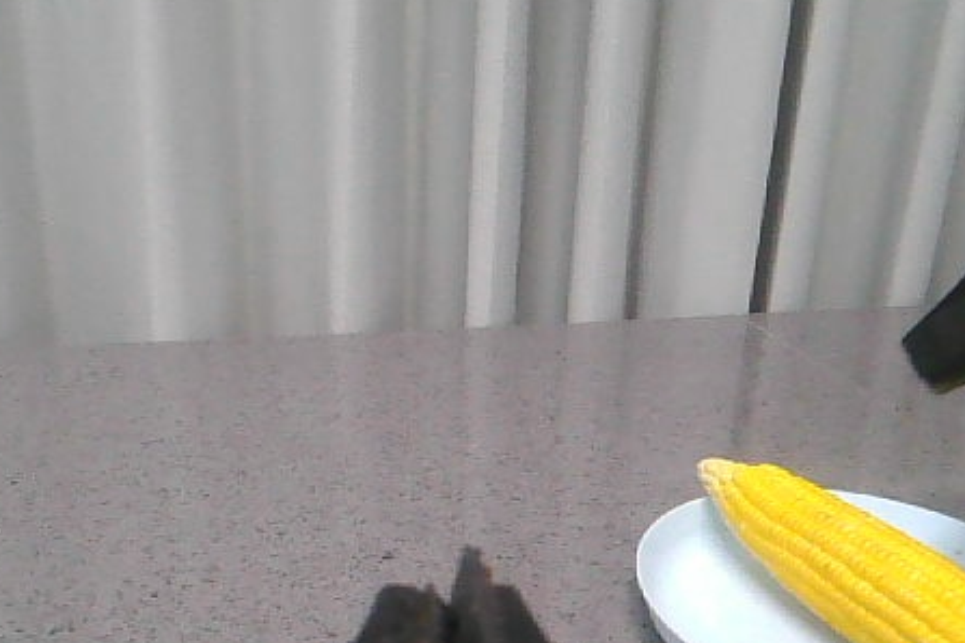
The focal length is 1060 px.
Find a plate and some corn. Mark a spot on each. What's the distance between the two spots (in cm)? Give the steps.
Plate: pixel (732, 624), depth ≈ 44.5 cm
Corn: pixel (922, 618), depth ≈ 39.1 cm
Difference across the image ≈ 5.6 cm
Depth difference = 44.5 - 39.1 = 5.4 cm
Straight-line distance = √(difference across the image² + depth difference²) = √(5.6² + 5.4²) = 7.8 cm
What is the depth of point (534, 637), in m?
0.11
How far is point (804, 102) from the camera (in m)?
0.83
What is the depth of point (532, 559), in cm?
49.6
